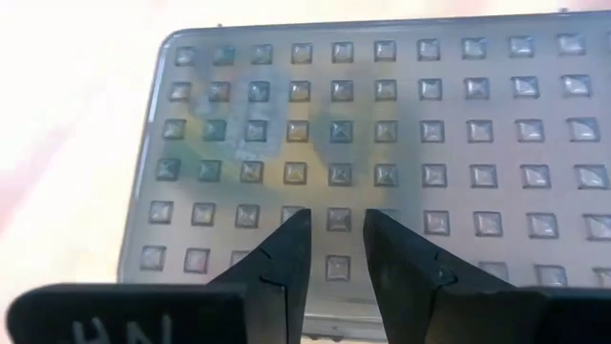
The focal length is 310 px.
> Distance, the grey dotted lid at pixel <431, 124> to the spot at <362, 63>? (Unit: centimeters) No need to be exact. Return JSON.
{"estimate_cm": 4}
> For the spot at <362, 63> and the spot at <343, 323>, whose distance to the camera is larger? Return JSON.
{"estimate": "spot at <362, 63>"}
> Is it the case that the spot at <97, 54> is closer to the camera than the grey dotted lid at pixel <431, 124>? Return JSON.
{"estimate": false}
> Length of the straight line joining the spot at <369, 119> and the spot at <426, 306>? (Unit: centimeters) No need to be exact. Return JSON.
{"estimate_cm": 10}
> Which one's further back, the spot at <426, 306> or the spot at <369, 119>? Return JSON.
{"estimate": "spot at <369, 119>"}
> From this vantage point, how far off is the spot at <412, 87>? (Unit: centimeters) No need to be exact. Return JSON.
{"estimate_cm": 14}
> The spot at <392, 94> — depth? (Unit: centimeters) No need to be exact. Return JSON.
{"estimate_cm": 14}
